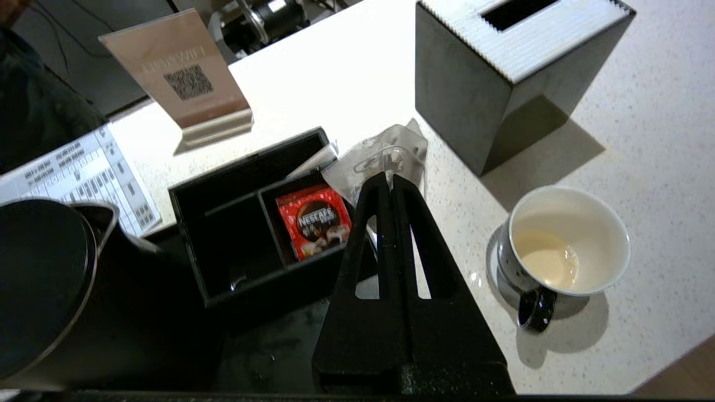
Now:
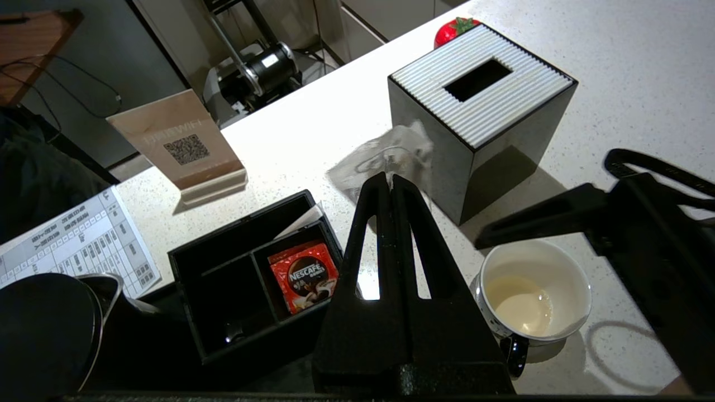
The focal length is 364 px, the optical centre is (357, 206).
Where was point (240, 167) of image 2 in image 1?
[246, 107]
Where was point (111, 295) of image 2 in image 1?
[105, 226]
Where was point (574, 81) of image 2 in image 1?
[631, 12]
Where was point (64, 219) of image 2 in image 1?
[58, 156]
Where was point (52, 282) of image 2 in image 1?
[40, 208]
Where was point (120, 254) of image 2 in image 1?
[118, 194]
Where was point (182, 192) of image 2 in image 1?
[184, 131]
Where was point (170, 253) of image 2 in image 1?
[171, 190]
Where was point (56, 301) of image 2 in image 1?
[44, 228]
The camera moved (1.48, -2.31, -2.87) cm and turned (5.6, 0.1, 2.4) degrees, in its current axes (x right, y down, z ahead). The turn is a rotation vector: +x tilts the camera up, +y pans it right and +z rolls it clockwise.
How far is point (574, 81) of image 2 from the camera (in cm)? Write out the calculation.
Same point in image 1: (631, 12)
Lens distortion: small
Corrected for the turn = (631, 12) rotated by (-5.6, -0.1, -2.4) degrees = (610, 45)
Disparity in x = 610 - 574 = 36 px
Pixels from centre = 610 - 357 = 253 px
Depth = (focal length · move right - pixels from centre · move ahead) / disparity = (364 · 1.48 - 253 · (-2.87)) / 36 = (538.72 - (-726.11)) / 36 = 1264.83 / 36 = 35.1 cm
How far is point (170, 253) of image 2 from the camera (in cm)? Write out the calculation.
Same point in image 1: (171, 190)
Lens distortion: small
Corrected for the turn = (171, 190) rotated by (-5.6, -0.1, -2.4) degrees = (170, 233)
Disparity in y = 233 - 253 = -20 px
Pixels from centre = 233 - 206 = 27 px
Depth = (focal length · move down - pixels from centre · move ahead) / disparity = (364 · (-2.31) - 27 · (-2.87)) / (-20) = (-840.84 - (-77.49)) / (-20) = -763.35 / (-20) = 38.2 cm
